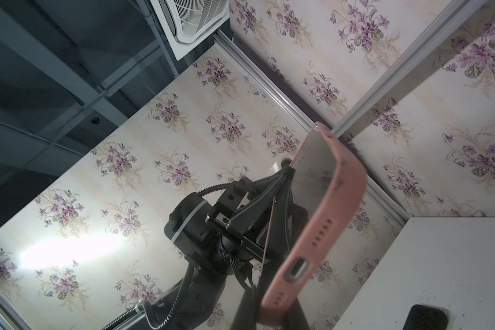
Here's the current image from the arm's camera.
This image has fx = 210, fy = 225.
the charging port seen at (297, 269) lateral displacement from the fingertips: right by 1.1cm
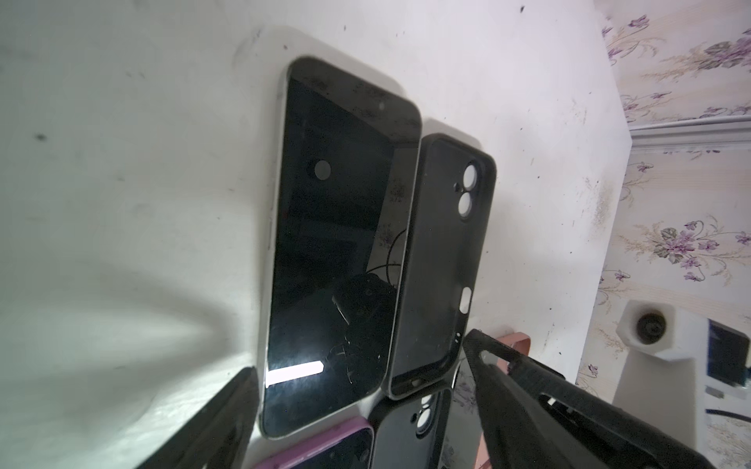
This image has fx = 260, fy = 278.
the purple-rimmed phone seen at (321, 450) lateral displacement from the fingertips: left by 2.3cm
